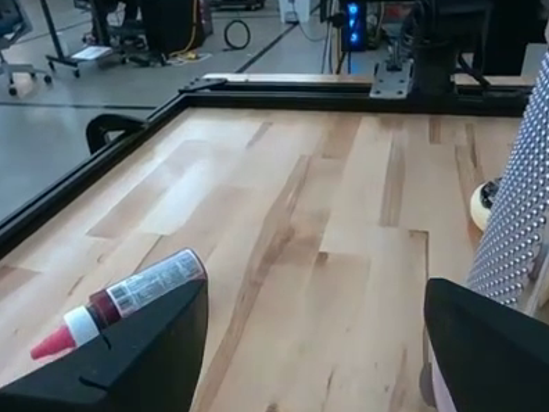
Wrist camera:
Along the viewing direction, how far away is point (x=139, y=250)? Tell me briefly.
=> Around 15.5 inches.
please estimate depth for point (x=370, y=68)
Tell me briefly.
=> Roughly 35.6 inches.
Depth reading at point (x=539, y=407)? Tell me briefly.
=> 2.6 inches from the camera.
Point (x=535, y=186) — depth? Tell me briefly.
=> About 6.3 inches from the camera.
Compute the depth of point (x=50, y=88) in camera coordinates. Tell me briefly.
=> Somewhere near 157.3 inches.
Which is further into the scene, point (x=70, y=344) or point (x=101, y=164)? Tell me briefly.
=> Probably point (x=101, y=164).
